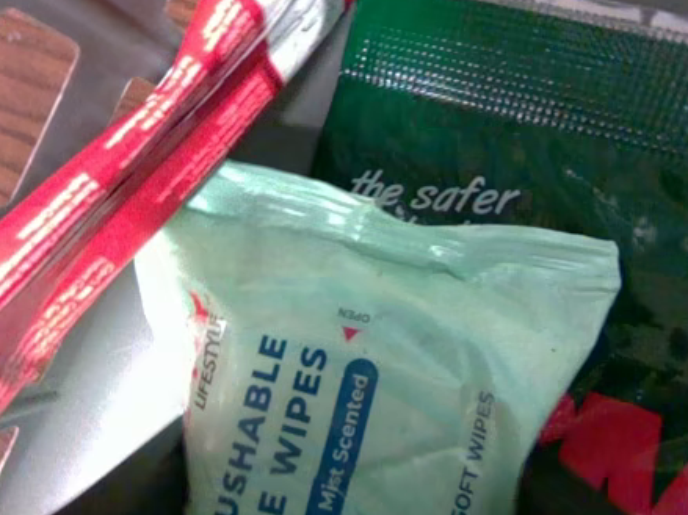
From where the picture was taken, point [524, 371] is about 78 millimeters away.
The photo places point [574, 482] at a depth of 65 millimeters.
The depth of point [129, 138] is 76 millimeters.
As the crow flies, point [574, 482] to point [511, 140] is 58 millimeters.
